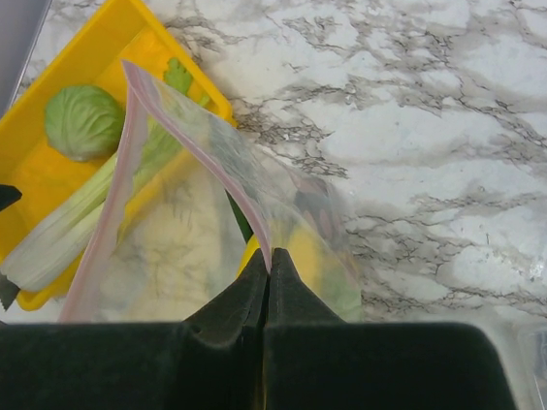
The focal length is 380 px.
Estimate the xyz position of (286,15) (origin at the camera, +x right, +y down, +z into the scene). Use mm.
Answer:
(17, -241, 484)

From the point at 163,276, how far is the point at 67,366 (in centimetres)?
49.2

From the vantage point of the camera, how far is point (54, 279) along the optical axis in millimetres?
464

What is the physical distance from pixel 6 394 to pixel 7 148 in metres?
0.66

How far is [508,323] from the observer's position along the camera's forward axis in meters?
0.37

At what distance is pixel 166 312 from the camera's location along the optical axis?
495 millimetres

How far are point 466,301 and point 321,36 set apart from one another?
349 mm

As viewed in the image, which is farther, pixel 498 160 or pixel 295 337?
pixel 498 160

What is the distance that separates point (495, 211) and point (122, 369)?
0.43 meters

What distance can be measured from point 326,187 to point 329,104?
3.98 inches

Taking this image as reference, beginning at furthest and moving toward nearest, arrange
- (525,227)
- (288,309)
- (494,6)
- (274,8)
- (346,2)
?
(274,8) > (346,2) > (494,6) > (525,227) > (288,309)

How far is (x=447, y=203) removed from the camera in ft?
1.31

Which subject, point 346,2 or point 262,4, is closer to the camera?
point 346,2

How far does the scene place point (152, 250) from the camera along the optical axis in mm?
511

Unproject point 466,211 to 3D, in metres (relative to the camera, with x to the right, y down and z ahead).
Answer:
(0.205, 0.007, 0.393)

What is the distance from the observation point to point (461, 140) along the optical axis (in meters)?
0.40

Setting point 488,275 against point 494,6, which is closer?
point 488,275

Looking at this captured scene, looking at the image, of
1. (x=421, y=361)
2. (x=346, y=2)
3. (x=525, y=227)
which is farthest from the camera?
(x=346, y=2)

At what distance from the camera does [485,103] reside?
0.40 meters

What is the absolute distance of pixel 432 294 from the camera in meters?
0.40

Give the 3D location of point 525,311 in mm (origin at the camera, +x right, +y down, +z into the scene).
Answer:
(251, 106, 366)

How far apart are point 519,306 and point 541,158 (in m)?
0.15

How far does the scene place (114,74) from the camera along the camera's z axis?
1.829ft
